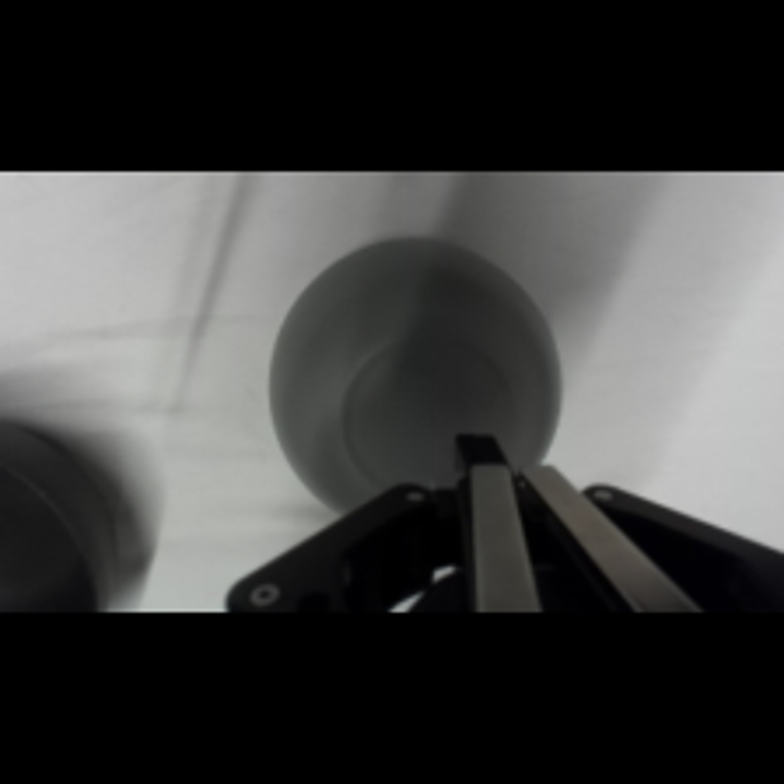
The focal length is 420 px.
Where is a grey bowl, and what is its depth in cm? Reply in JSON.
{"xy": [397, 348], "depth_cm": 19.2}
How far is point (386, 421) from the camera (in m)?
0.197
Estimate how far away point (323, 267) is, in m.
0.237
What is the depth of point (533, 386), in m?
0.203
